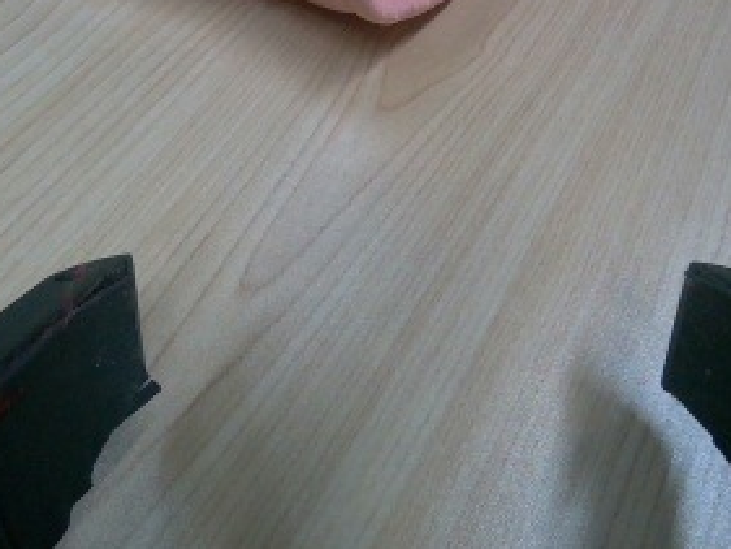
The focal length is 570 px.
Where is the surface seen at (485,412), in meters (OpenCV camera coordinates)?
(0.022, 0.025, 0.104)

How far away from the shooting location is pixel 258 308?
0.381 ft

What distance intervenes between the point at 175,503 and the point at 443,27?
13.6 centimetres

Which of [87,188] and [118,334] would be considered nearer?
[118,334]

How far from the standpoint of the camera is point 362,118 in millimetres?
142

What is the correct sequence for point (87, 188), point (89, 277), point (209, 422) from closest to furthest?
point (89, 277)
point (209, 422)
point (87, 188)

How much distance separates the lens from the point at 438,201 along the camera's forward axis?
0.128 meters

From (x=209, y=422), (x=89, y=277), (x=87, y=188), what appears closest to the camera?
(x=89, y=277)

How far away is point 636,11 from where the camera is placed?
0.521ft

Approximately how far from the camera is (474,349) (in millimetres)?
110

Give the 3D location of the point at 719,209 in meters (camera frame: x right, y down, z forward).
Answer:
(0.078, -0.014, 0.125)

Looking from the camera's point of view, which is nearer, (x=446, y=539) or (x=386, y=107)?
(x=446, y=539)

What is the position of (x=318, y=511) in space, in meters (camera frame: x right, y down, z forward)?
(-0.008, 0.040, 0.097)

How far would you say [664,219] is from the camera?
0.124 m

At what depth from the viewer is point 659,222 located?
0.124 metres

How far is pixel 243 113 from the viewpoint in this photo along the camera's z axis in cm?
14.4

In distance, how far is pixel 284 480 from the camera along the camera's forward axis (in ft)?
0.326

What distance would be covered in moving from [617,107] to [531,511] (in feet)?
0.324

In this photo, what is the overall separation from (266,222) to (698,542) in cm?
10.0

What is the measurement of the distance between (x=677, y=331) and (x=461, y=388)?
38mm

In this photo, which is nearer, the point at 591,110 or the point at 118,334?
the point at 118,334

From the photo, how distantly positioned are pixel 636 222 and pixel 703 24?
2.90 inches
